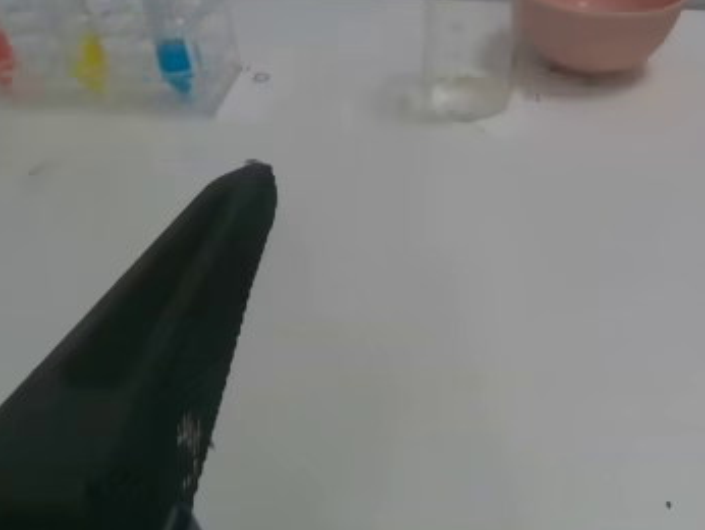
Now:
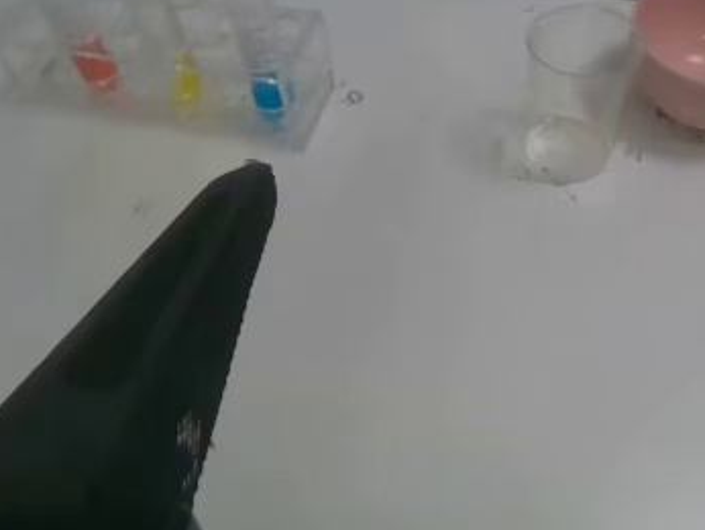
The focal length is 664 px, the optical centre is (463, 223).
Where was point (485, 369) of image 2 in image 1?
[413, 259]
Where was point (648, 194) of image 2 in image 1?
[552, 122]
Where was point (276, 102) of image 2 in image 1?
[183, 64]
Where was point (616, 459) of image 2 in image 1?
[555, 315]
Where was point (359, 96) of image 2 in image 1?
[266, 77]
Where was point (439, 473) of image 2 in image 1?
[373, 346]
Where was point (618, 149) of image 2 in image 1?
[517, 93]
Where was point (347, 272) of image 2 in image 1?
hidden
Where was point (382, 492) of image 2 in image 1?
[313, 368]
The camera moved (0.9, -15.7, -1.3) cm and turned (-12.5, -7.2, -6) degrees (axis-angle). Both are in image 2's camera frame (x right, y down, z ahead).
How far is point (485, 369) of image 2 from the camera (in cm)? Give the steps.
In image 1: (413, 259)
Lens distortion: small
Corrected for the turn = (413, 259) rotated by (12.5, 7.2, 6) degrees = (501, 112)
Parallax in y = 112 − 369 = -257 px
Pixels from centre = 112 − 223 = -111 px
Depth = (focal length × move down − pixels from centre × move ahead) ÷ parallax = (664 × (-15.7) − (-111) × (-1.3)) ÷ (-257) = (-10424.8 − 144.3) ÷ (-257) = -10569.1 ÷ (-257) = 41.1 cm
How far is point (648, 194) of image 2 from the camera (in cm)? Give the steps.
In image 1: (552, 122)
Lens distortion: small
Corrected for the turn = (552, 122) rotated by (12.5, 7.2, 6) degrees = (666, -23)
Parallax in y = -23 − 194 = -217 px
Pixels from centre = -23 − 223 = -246 px
Depth = (focal length × move down − pixels from centre × move ahead) ÷ parallax = (664 × (-15.7) − (-246) × (-1.3)) ÷ (-217) = (-10424.8 − 319.8) ÷ (-217) = -10744.6 ÷ (-217) = 49.5 cm
